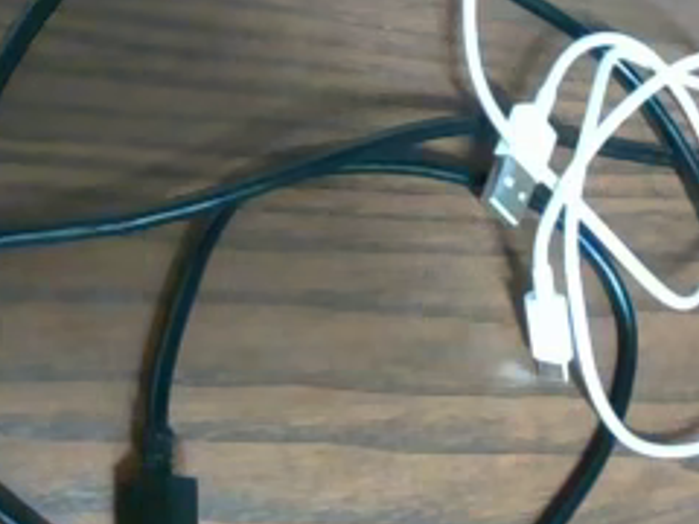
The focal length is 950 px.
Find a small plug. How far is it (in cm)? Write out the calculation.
Location: (528, 138)
Edge pixels: (501, 213), (541, 110)
Size in pixels = sqrt((541 - 501)**2 + (213 - 110)**2) = 110 px
Actual size ~ 2.9 cm
Depth = focal length * actual size / size in pixels = 950 * 2.9 / 110 = 25.0 cm
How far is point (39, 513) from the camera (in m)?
0.178
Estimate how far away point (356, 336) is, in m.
0.215
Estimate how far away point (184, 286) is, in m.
0.194
